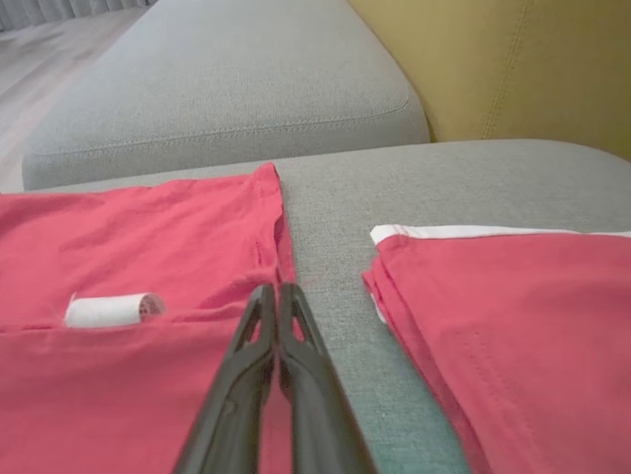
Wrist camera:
### Is the point at (x=490, y=311) in front of the point at (x=390, y=226), as seen from the camera? Answer yes or no.
Yes

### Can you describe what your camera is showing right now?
My gripper is closed over a red folded cloth with a white label, next to another red cloth with a white edge, on grey upholstery with a yellow cushioned part behind.

### Looking at this photo, what's the depth of the point at (x=516, y=177)? Measure in centimetres.
28.3 cm

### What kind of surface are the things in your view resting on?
A grey upholstered seat

### What depth does the camera see the point at (x=433, y=91) at? Measure in centimetres.
50.4 cm

### what depth is the small white label at pixel (x=113, y=309) at
Measure in centimetres.
11.8 cm

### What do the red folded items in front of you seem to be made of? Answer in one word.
Fabric

